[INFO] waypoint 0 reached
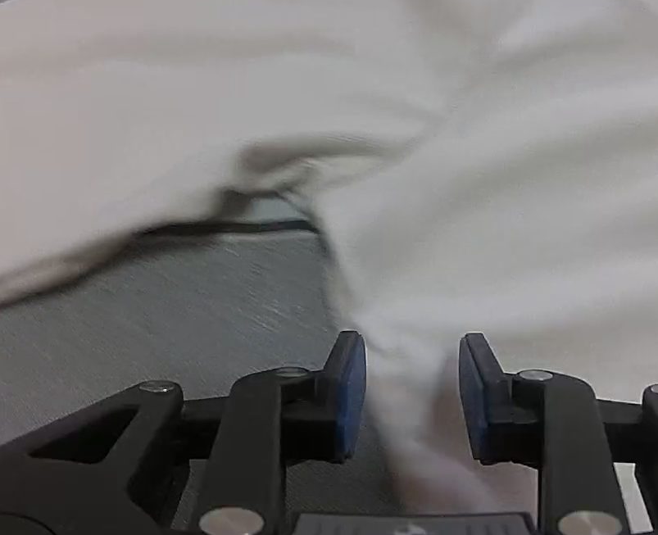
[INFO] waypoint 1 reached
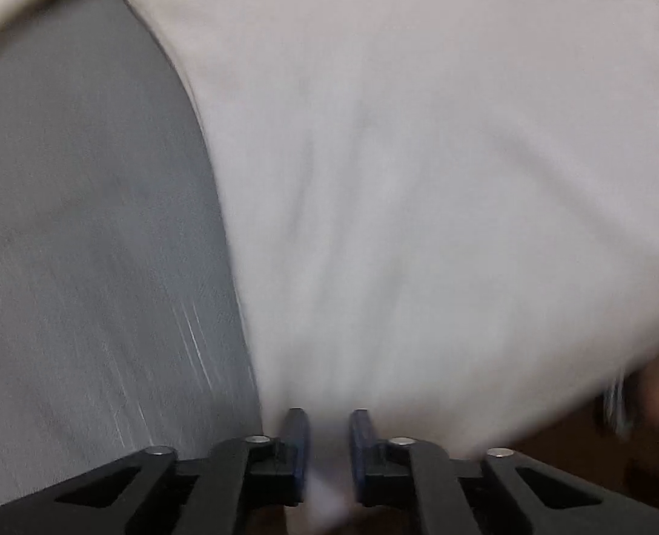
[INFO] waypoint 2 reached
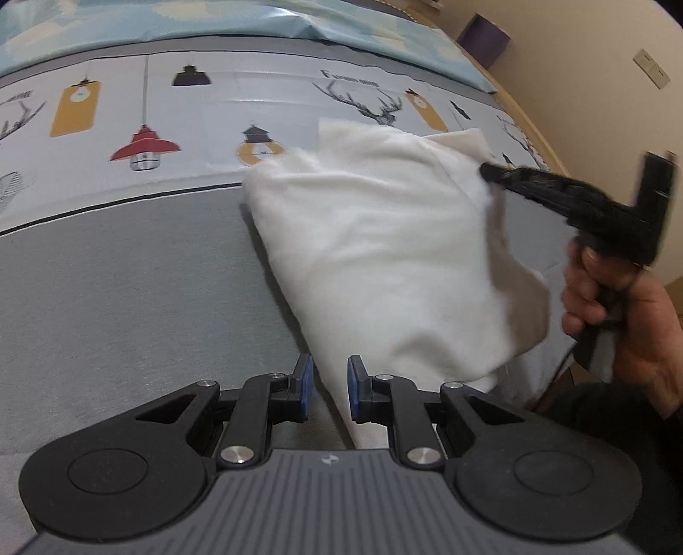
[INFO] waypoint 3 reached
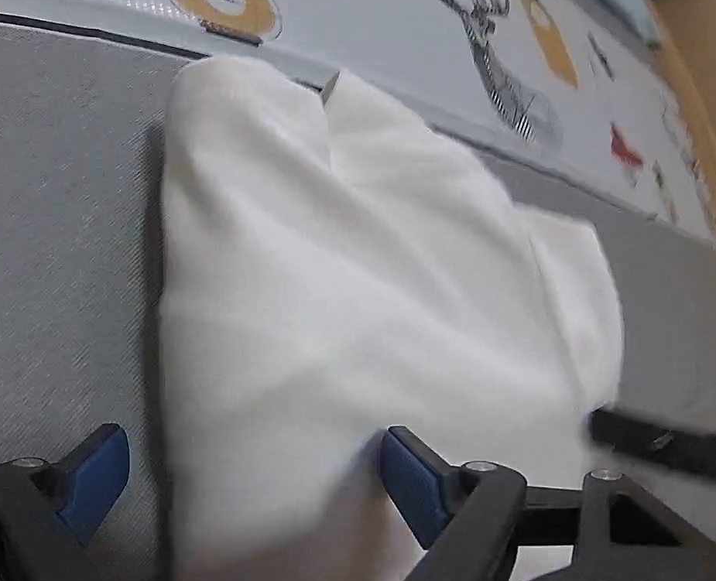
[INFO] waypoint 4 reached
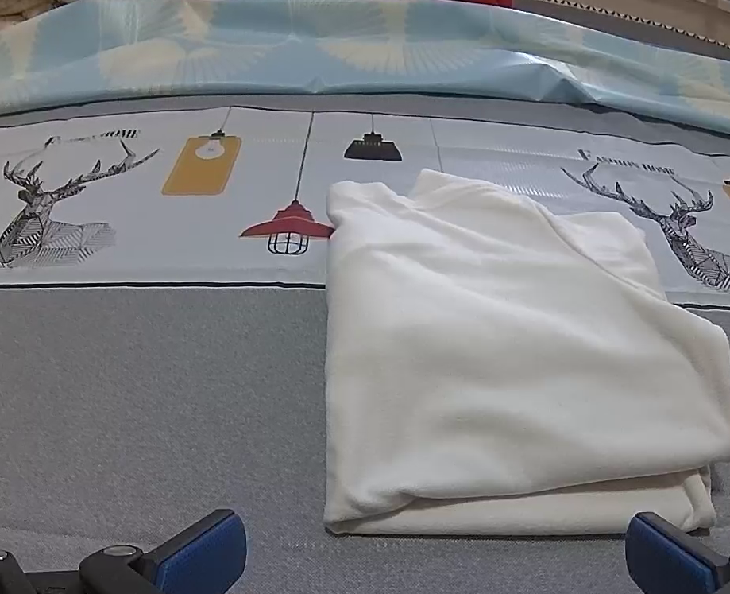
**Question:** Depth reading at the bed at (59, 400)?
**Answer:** 0.335 m

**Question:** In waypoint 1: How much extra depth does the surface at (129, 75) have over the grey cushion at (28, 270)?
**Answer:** 0.035 m

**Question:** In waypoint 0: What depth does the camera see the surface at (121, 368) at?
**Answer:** 0.210 m

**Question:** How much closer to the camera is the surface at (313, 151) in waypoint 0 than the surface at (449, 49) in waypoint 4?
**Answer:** 0.566 m

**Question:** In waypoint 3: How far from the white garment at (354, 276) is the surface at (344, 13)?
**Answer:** 0.188 m

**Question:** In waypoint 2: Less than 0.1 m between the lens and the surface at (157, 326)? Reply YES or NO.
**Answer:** NO

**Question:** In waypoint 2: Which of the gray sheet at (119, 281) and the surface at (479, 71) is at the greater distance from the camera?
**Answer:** the surface at (479, 71)

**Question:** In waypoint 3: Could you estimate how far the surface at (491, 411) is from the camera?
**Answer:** 0.185 m

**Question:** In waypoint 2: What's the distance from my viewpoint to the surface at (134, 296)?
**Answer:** 0.212 m

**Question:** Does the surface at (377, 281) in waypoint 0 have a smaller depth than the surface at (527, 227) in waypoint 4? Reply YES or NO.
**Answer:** YES

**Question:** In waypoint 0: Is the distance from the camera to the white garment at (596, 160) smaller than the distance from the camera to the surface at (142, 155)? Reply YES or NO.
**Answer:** YES

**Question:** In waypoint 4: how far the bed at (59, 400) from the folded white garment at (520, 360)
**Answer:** 0.281 m

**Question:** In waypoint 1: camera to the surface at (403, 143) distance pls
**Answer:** 0.195 m

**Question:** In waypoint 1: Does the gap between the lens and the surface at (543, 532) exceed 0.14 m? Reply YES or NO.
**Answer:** NO

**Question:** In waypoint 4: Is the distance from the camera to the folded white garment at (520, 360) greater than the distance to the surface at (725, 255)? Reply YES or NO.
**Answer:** NO

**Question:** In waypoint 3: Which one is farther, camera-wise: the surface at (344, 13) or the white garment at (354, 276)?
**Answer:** the surface at (344, 13)

